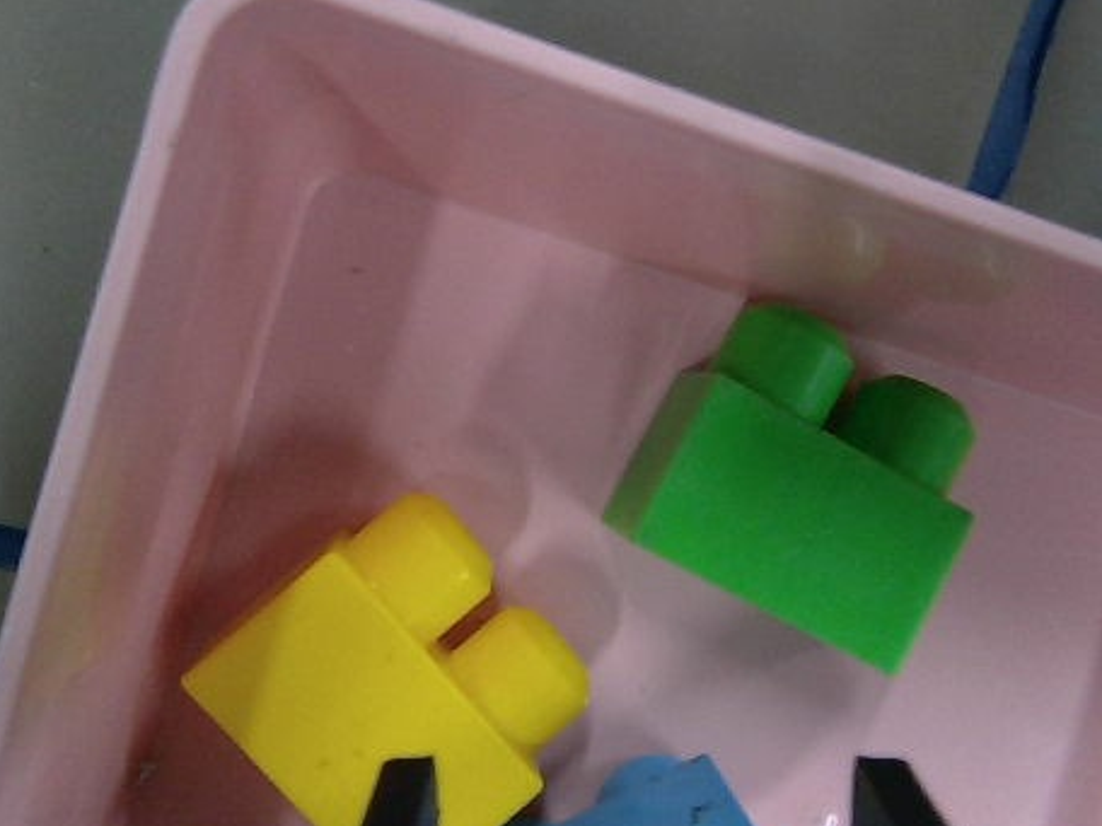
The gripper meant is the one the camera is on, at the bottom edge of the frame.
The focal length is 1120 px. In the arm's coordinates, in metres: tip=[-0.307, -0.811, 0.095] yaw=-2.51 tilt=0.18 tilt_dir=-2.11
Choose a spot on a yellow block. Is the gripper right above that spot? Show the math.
Yellow block: at (332, 682)
Where the gripper would land: (579, 672)
Error right in the picture ≈ -0.049 m
Error up in the picture ≈ 0.002 m
Picture right, in the arm's axes = (cos(yaw), sin(yaw)) = (cos(-2.51), sin(-2.51)) = (-0.807, -0.590)
Picture up, in the arm's axes = (-sin(yaw), cos(yaw)) = (0.590, -0.807)
Move = error right × picture right + error up × picture up = -0.049 × (-0.807, -0.590) + 0.002 × (0.590, -0.807) = (0.041, 0.027) m
New position = tip + move = (-0.307, -0.811) + (0.041, 0.027) = (-0.266, -0.784) m
Distance to move = √(0.041² + 0.027²) = 0.049 m
Lined up (within 0.02 m)? 0.049 ≥ 0.02, so no
